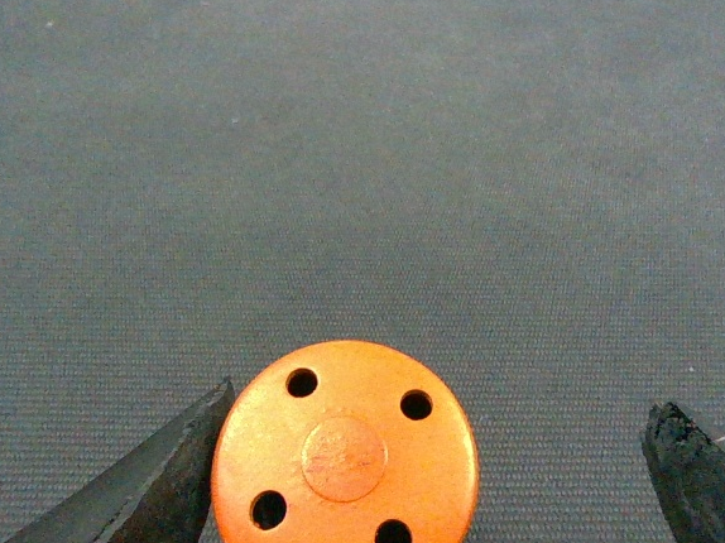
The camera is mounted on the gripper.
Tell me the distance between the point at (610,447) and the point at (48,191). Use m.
0.262 m

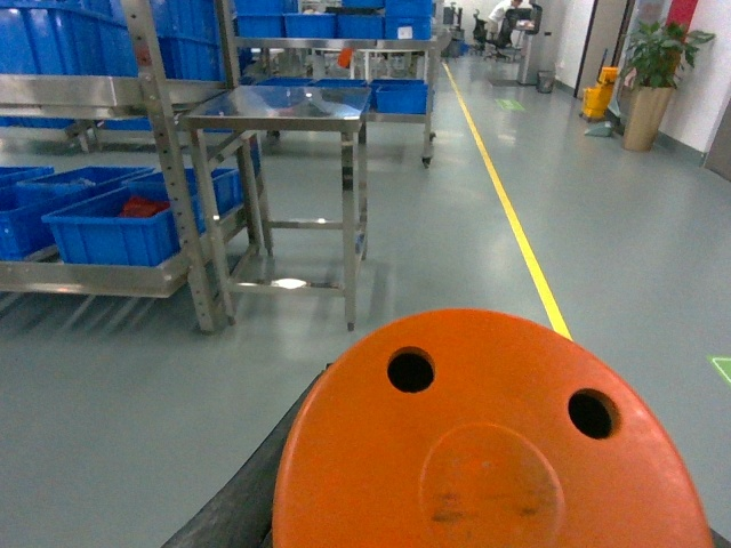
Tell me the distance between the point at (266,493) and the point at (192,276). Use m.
1.629 m

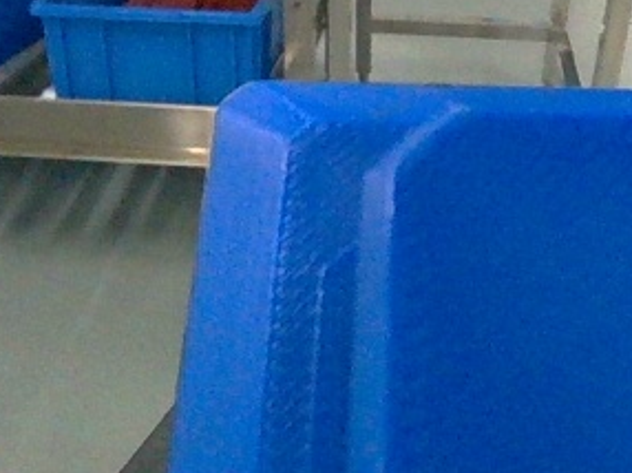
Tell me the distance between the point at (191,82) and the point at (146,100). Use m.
0.081 m

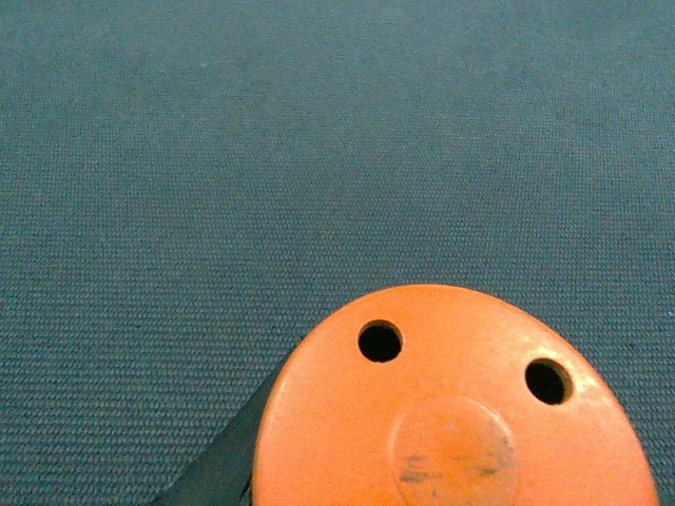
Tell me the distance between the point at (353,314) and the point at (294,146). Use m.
0.137 m

